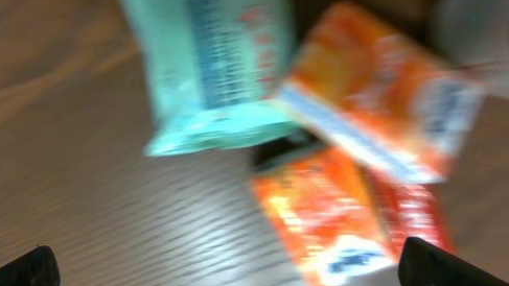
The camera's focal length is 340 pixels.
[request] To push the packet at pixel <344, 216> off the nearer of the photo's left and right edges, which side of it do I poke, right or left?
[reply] left
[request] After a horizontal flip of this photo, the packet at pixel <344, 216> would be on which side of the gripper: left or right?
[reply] left
